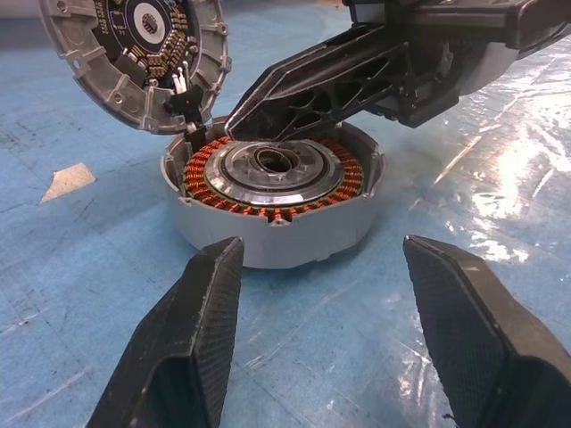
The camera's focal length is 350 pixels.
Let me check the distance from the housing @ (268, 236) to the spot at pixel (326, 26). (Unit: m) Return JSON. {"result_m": 0.481}
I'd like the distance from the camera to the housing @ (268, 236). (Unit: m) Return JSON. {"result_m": 0.121}
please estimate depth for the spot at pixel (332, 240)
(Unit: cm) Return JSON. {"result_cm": 13.2}
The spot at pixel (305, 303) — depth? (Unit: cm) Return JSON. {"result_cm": 13.1}
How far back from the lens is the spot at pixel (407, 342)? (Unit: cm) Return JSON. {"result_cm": 11.9}
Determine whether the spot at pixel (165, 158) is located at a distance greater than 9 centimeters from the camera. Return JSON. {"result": true}
